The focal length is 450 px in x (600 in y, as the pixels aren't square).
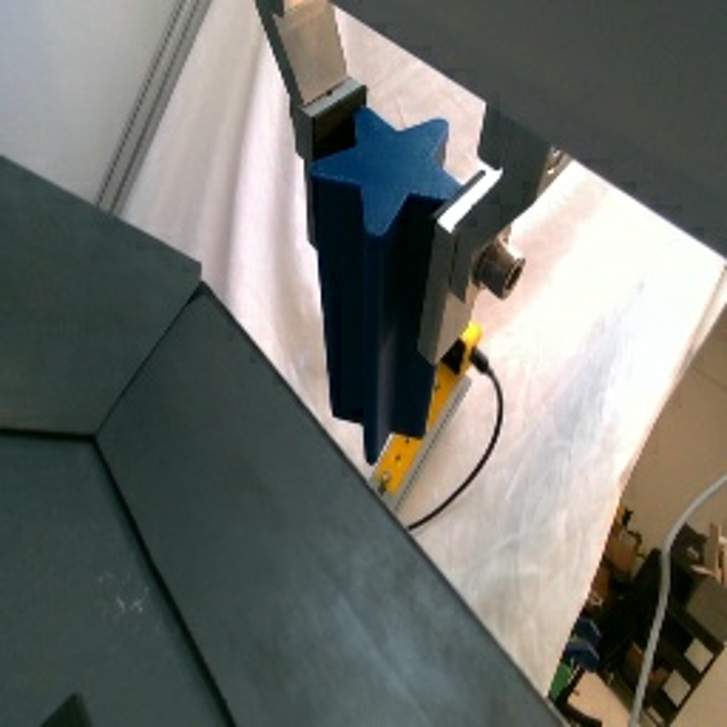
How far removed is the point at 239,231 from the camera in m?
0.788

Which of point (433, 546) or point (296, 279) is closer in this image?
point (433, 546)

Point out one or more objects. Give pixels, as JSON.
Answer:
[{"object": "black cable", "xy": [501, 413]}]

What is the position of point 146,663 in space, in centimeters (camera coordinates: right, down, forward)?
(-17.0, 18.1, 35.8)

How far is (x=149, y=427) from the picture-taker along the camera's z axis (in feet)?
1.675

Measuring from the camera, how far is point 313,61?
12.4 cm

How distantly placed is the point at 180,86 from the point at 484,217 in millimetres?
975

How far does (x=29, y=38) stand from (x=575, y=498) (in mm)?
990

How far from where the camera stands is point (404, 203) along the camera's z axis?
117 mm

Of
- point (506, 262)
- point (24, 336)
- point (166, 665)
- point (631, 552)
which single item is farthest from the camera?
point (631, 552)

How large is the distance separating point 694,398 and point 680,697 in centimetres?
246.1

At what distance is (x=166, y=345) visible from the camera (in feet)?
1.910

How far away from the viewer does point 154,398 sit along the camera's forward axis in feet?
1.748

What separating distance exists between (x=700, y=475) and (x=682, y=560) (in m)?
1.032

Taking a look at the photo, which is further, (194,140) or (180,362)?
(194,140)

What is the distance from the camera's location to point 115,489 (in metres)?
0.476

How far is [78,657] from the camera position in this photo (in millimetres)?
328

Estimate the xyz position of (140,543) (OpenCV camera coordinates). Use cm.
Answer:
(-21.4, 13.3, 44.2)
